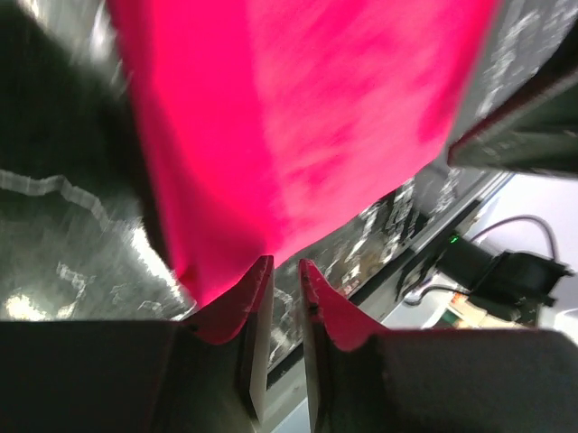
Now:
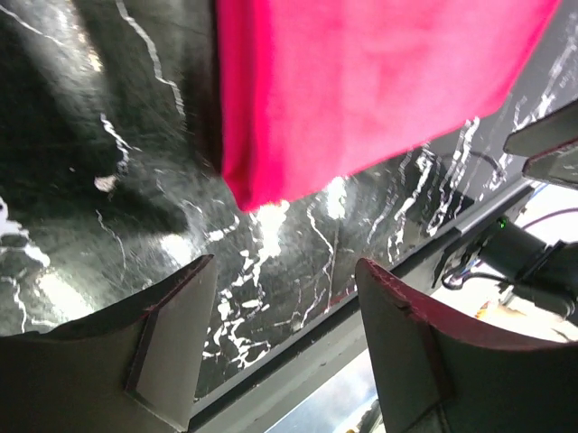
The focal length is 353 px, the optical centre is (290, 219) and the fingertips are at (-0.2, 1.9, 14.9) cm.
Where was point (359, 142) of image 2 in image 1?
[297, 235]
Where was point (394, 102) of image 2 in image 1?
[323, 200]
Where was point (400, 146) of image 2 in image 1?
[336, 226]
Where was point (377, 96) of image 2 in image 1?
[306, 201]
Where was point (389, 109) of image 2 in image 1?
[320, 206]
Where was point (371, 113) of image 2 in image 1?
[304, 213]
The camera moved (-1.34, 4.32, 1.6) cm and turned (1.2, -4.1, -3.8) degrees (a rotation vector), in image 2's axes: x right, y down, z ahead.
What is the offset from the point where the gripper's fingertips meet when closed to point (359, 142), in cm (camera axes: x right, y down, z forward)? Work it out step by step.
Same point in image 1: (297, 235)
Lens distortion: small
Without the rotation = (297, 235) rotated by (-1.2, 4.1, 3.8) degrees = (321, 244)
Parallax in y = 244 − 142 = 102 px
Pixels from centre = 244 − 219 = 25 px
Depth = (focal length × move down − pixels from centre × move ahead) ÷ parallax = (353 × 4.32 − 25 × 1.6) ÷ 102 = (1524.96 − 40) ÷ 102 = 1484.96 ÷ 102 = 14.6 cm
Right of the camera = (x − centre x) × depth ÷ focal length = (359 − 290) × 14.6 ÷ 353 = 2.9 cm
Down from the camera = (y − centre y) × depth ÷ focal length = (142 − 219) × 14.6 ÷ 353 = -3.2 cm
From the fingertips = (right, down, depth) − fingertips = (2.9, -3.2, 14.6) − (-0.2, 1.9, 14.9) = (3.1, -5.1, -0.3) cm
Would closing now pinch that exact spot? no
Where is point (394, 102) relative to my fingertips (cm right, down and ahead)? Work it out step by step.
Same point in image 1: (323, 200)
Lens distortion: small
Without the rotation = (323, 200) rotated by (-1.2, 4.1, 3.8) degrees = (350, 210)
Parallax in y = 210 − 102 = 108 px
Pixels from centre = 210 − 219 = -9 px
Depth = (focal length × move down − pixels from centre × move ahead) ÷ parallax = (353 × 4.32 − (-9) × 1.6) ÷ 108 = (1524.96 − (-14.4)) ÷ 108 = 1539.36 ÷ 108 = 14.3 cm
Right of the camera = (x − centre x) × depth ÷ focal length = (394 − 290) × 14.3 ÷ 353 = 4.2 cm
Down from the camera = (y − centre y) × depth ÷ focal length = (102 − 219) × 14.3 ÷ 353 = -4.7 cm
From the fingertips = (right, down, depth) − fingertips = (4.2, -4.7, 14.3) − (-0.2, 1.9, 14.9) = (4.4, -6.6, -0.6) cm
Would closing now pinch that exact spot? no
